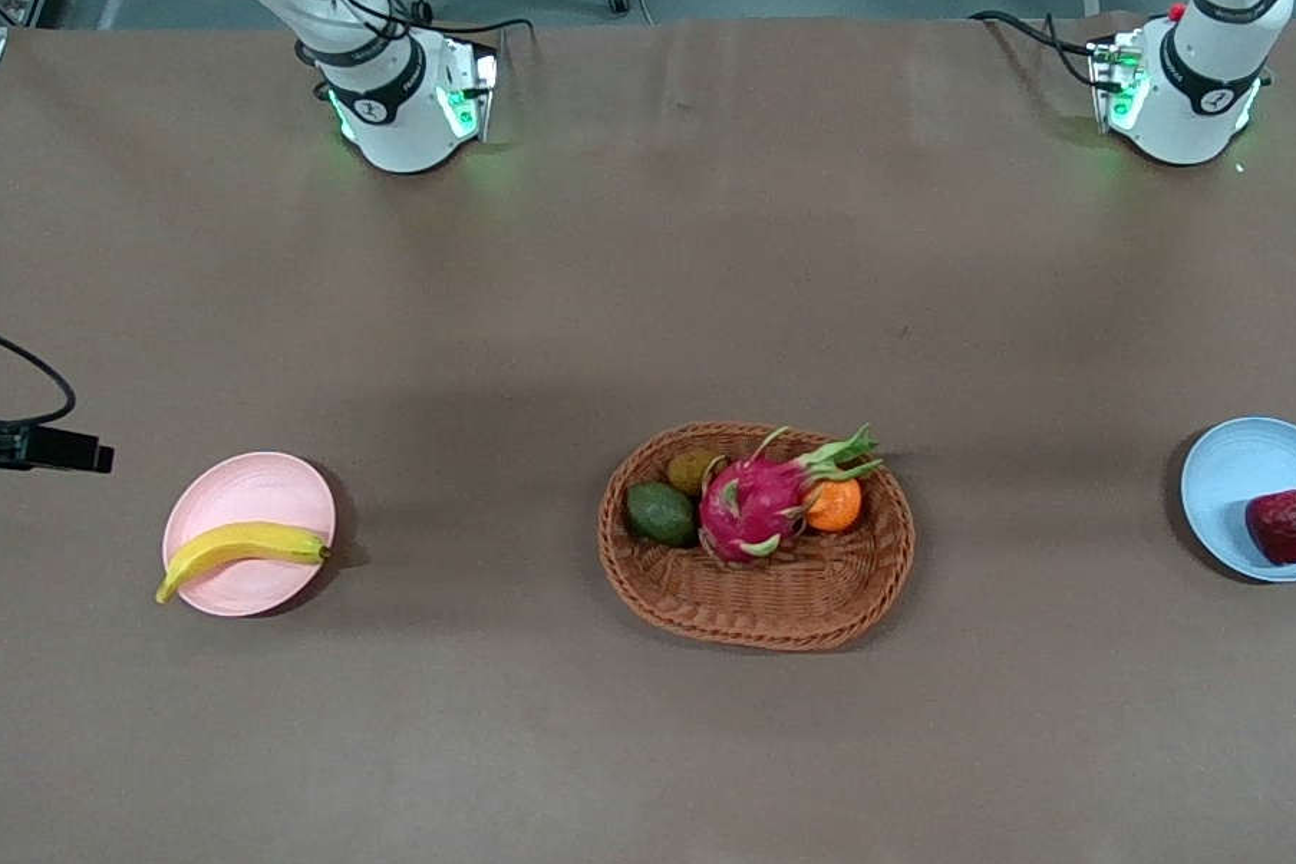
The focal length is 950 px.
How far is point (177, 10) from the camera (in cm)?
247.6
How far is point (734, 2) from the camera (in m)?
2.448
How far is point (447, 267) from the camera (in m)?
1.242
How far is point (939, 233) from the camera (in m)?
1.250
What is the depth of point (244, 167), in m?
1.304
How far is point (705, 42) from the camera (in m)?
1.352
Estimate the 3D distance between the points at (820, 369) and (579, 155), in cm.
46.3
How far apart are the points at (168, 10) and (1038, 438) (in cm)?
260.3
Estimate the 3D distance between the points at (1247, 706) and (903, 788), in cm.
38.6
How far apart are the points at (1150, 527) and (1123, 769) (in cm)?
27.6
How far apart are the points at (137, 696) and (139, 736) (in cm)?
4.6
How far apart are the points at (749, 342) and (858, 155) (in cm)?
31.4
